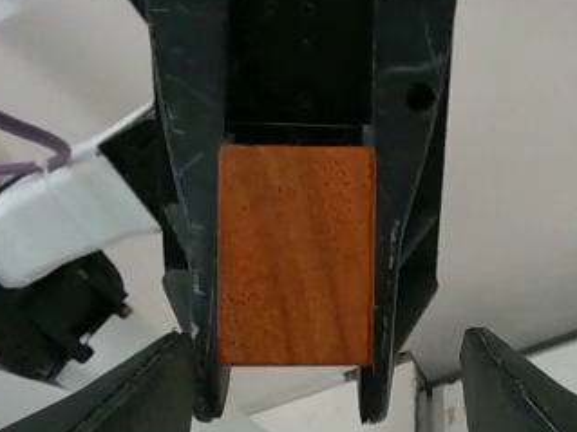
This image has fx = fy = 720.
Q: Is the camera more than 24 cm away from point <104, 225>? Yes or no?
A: yes
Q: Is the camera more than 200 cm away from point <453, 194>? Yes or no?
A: no
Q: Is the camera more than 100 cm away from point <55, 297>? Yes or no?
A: no
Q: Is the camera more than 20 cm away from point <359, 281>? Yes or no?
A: no
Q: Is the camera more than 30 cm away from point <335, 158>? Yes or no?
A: no
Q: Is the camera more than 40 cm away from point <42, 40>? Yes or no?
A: yes
